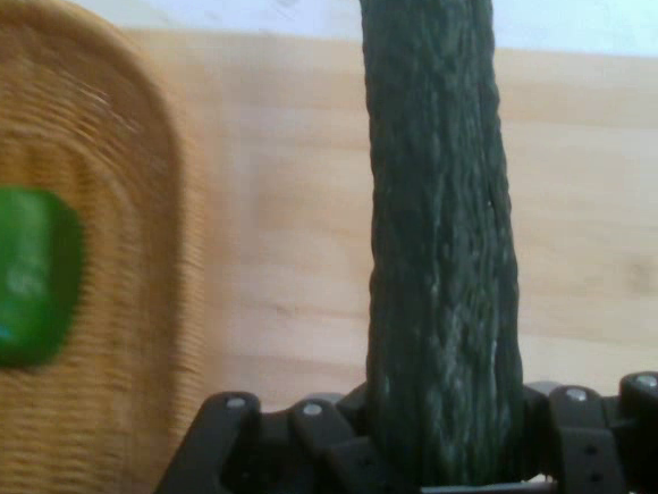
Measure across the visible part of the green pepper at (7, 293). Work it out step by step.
Physical span: about 8.3 cm
Opposite edges: (7, 187), (7, 365)
Span in pixels = 365 - 187 = 178 px
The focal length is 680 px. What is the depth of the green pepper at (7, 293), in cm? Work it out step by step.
Distance from the camera = focal length * physical span / span in pixels = 680 * 8.3 / 178 = 31.7 cm
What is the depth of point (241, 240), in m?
0.361
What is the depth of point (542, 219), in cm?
35.9
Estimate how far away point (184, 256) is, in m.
0.281
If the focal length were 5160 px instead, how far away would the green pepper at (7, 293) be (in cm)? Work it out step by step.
Distance from the camera = focal length * physical span / span in pixels = 5160 * 8.3 / 178 = 240.6 cm
